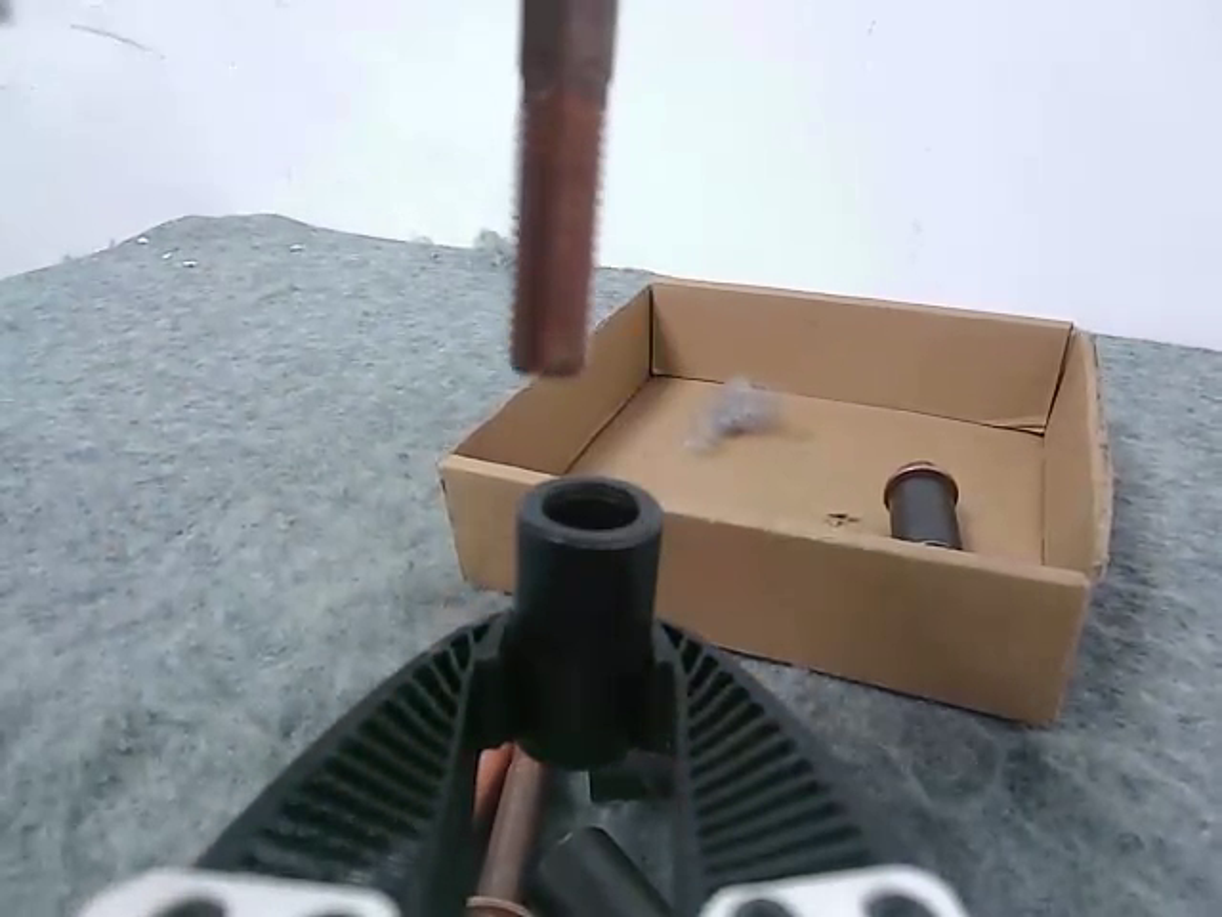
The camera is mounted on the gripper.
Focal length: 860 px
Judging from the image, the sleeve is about 3.9 centimetres long.
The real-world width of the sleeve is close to 1.9 centimetres.
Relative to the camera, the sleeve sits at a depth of 10.7 centimetres.
